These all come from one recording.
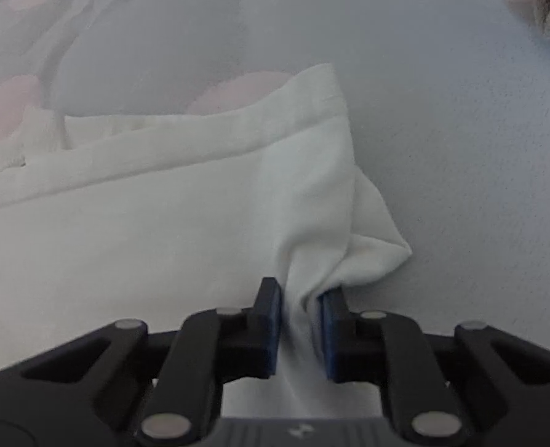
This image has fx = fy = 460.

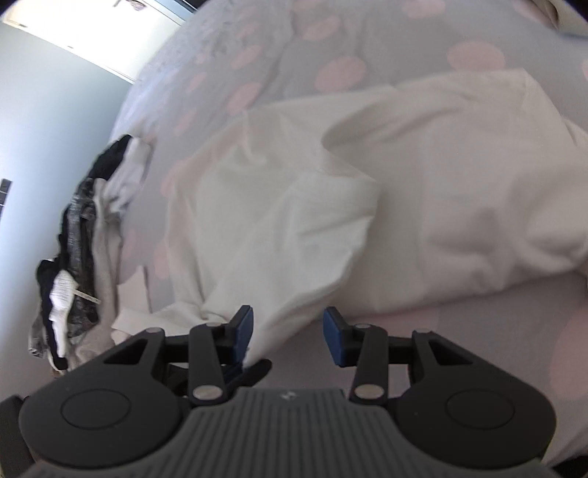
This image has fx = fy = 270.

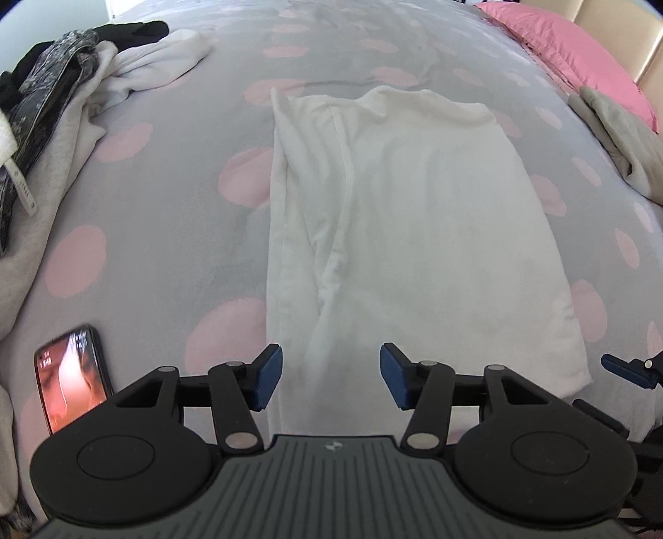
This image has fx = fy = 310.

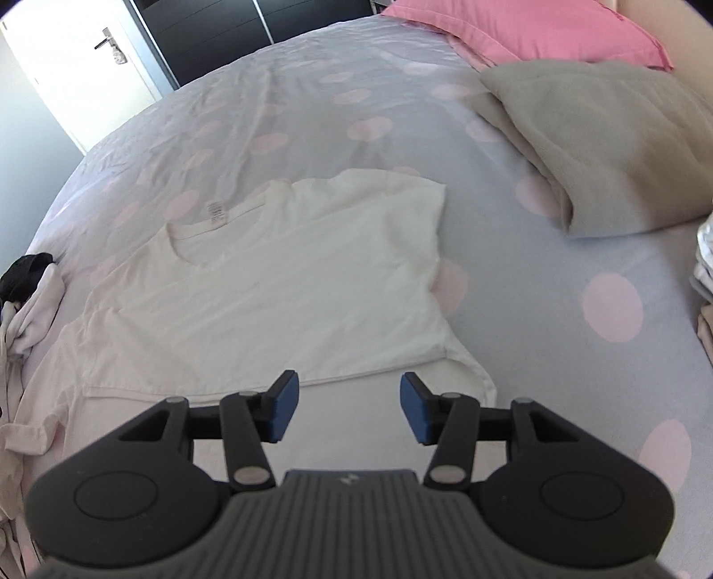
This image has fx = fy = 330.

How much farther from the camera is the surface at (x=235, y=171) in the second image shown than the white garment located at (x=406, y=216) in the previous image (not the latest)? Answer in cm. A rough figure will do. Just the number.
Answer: 9
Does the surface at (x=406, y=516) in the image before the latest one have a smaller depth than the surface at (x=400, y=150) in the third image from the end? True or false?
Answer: true
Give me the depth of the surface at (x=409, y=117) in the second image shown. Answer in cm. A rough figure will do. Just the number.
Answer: 20
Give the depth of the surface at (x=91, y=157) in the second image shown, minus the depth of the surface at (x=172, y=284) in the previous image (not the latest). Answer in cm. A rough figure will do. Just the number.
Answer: 144
